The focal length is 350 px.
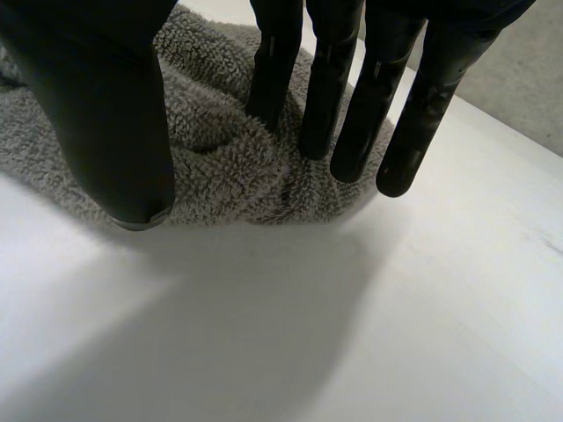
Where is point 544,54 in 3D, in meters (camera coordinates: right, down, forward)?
(0.407, -0.235, 0.524)

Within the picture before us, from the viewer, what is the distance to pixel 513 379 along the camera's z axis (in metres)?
0.154

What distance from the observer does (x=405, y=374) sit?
136 mm

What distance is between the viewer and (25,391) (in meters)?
0.092

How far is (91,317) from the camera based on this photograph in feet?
0.361

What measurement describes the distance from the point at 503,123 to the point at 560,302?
0.468m

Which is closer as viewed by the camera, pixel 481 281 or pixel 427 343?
pixel 427 343

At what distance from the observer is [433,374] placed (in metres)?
0.141

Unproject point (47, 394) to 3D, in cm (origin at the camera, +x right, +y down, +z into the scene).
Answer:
(-6.2, 5.0, 9.3)

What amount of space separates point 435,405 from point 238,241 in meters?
0.101

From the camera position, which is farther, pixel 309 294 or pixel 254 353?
pixel 309 294

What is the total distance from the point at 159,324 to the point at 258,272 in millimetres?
45

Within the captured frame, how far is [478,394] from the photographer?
5.57 inches

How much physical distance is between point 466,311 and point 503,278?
5.4cm

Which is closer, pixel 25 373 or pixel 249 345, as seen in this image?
pixel 25 373

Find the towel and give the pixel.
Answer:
[219, 157]

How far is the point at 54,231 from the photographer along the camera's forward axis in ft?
0.415

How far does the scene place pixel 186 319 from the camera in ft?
0.395
